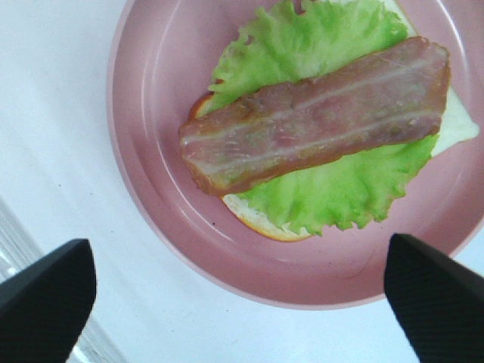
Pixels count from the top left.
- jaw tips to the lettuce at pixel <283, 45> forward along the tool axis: 8.7 cm.
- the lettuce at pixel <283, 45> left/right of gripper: Right.
